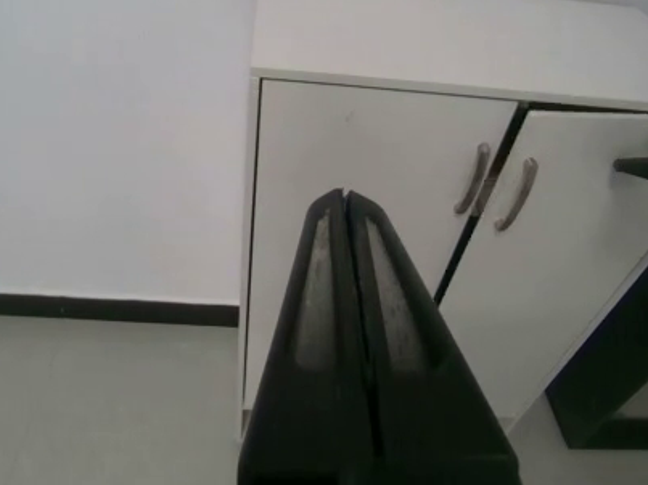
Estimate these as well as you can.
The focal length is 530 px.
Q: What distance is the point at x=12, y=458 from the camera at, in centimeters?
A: That's 89.4 cm.
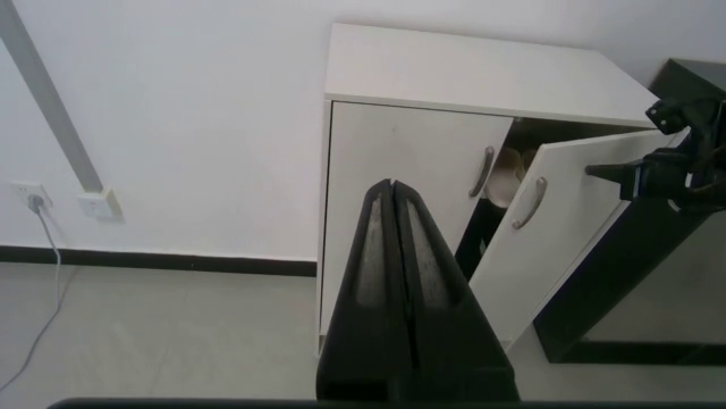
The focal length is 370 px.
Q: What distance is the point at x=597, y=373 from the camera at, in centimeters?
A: That's 103.1 cm.
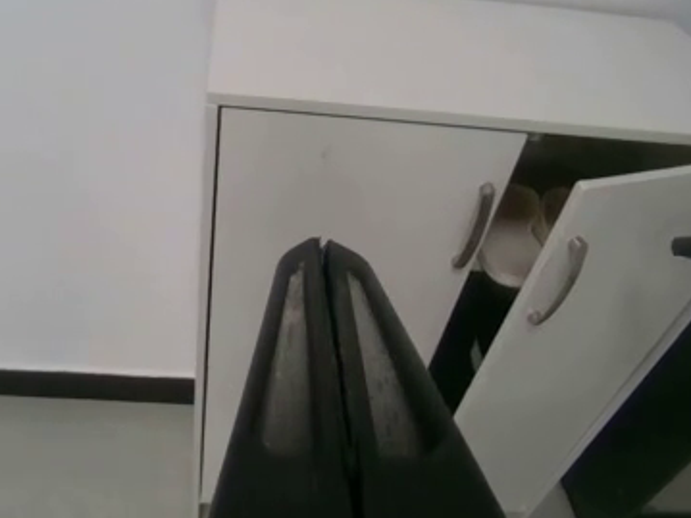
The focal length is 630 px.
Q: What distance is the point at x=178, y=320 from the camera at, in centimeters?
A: That's 96.8 cm.
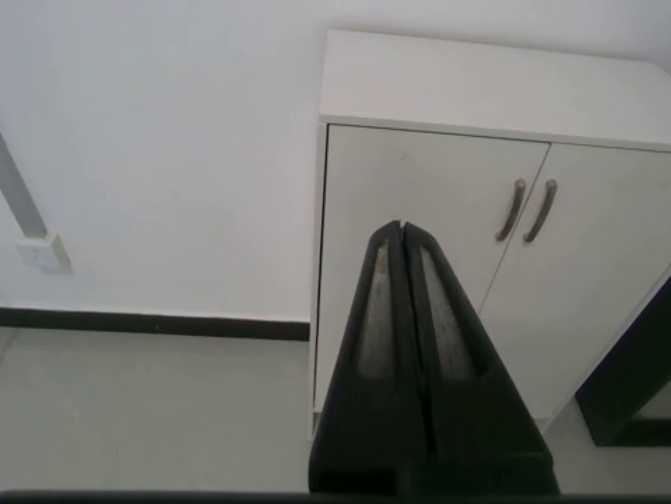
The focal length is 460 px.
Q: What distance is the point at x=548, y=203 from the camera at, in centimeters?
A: That's 51.9 cm.
